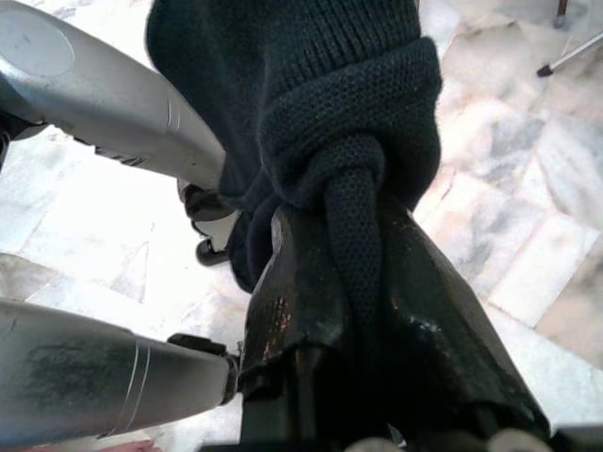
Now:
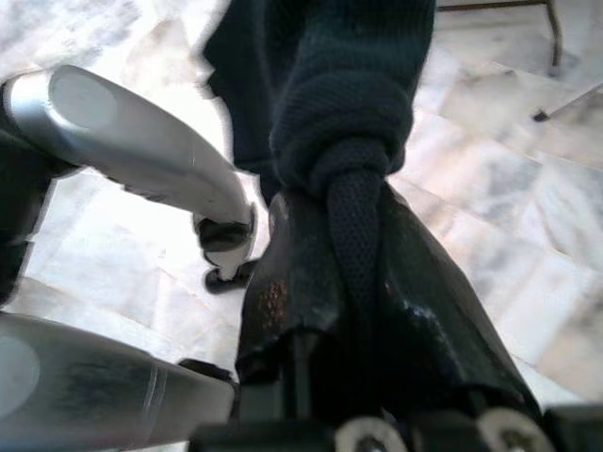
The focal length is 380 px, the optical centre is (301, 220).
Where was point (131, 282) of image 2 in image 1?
[120, 256]
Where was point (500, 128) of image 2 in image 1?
[502, 85]
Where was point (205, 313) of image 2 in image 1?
[198, 285]
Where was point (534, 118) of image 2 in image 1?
[538, 73]
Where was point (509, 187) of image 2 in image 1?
[511, 147]
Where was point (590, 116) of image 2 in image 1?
[596, 69]
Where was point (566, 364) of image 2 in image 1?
[567, 326]
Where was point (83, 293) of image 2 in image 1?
[71, 269]
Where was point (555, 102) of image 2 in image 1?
[560, 55]
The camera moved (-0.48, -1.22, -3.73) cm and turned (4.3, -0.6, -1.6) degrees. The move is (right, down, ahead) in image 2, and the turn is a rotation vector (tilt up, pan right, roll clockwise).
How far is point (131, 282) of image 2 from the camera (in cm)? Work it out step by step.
Match in image 1: (120, 256)
Lens distortion: small
Without the rotation = (120, 256) rotated by (-4.3, 0.6, 1.6) degrees = (122, 280)
Disparity in x = 122 - 131 = -9 px, too small to triangulate
Estimated depth ≈ 91.8 cm
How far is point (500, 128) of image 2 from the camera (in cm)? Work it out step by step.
Match in image 1: (502, 85)
Lens distortion: small
Without the rotation = (502, 85) rotated by (-4.3, 0.6, 1.6) degrees = (506, 121)
Disparity in y = 121 - 128 = -7 px, too small to triangulate
Estimated depth ≈ 108.4 cm
